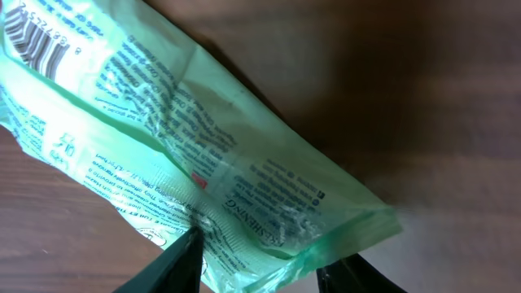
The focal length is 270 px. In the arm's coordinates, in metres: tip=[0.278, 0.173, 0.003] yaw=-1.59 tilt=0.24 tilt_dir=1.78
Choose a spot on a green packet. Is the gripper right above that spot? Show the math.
Green packet: at (127, 110)
Spot straight below the gripper: (257, 242)
Offset right in the picture ≈ -0.046 m
Offset up in the picture ≈ 0.045 m
Picture right, in the arm's axes = (cos(yaw), sin(yaw)) = (cos(-1.59), sin(-1.59)) = (-0.019, -1.000)
Picture up, in the arm's axes = (-sin(yaw), cos(yaw)) = (1.000, -0.019)
Move = offset right × picture right + offset up × picture up = -0.046 × (-0.019, -1.000) + 0.045 × (1.000, -0.019) = (0.046, 0.045) m
Goal = tip + move = (0.278, 0.173) + (0.046, 0.045) = (0.324, 0.218) m
Length of the move = √(0.046² + 0.045²) = 0.064 m
Lined up (within 0.02 m)? 0.064 ≥ 0.02, so no
